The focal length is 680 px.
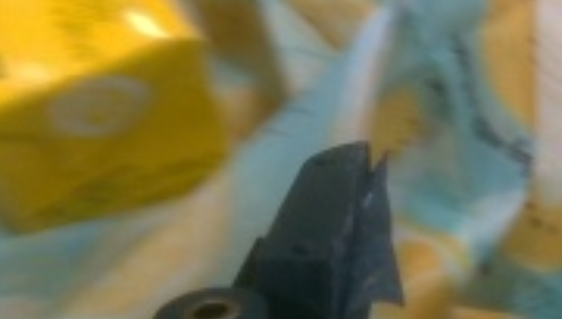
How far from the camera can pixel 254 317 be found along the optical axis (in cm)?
6.8

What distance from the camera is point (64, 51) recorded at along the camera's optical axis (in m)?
0.123

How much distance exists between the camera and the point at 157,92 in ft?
0.426

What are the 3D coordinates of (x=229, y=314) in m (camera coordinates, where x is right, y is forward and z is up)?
(-0.005, 0.070, -0.015)

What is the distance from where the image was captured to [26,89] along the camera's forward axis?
0.393ft

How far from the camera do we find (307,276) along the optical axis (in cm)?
7.3

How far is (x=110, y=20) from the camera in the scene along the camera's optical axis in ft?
0.415

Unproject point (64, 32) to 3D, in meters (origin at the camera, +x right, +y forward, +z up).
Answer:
(-0.036, 0.125, 0.022)

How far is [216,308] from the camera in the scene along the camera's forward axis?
72 millimetres

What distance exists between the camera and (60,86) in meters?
0.121

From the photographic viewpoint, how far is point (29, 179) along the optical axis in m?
0.134

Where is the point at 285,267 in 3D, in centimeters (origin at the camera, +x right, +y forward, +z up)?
(0.1, 7.3, -1.1)
